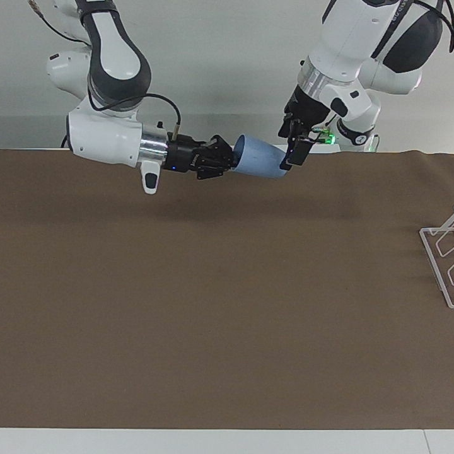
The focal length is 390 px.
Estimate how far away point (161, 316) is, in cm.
91.8
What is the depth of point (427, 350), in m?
0.878
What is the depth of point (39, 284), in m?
0.961
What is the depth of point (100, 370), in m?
0.843
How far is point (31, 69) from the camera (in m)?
1.658
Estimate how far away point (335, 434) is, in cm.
77.6
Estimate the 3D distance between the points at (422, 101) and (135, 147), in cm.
166.2
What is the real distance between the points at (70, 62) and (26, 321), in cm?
69.2
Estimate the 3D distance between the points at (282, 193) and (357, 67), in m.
0.565
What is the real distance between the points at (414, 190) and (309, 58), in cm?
70.6
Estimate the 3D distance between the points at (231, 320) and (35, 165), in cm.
77.6
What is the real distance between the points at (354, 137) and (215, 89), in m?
0.750
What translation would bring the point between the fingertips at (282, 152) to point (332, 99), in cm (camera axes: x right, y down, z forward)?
5.5, -4.9, -18.1
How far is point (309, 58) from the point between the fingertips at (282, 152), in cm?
22.1
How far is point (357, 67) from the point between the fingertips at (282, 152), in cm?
24.1
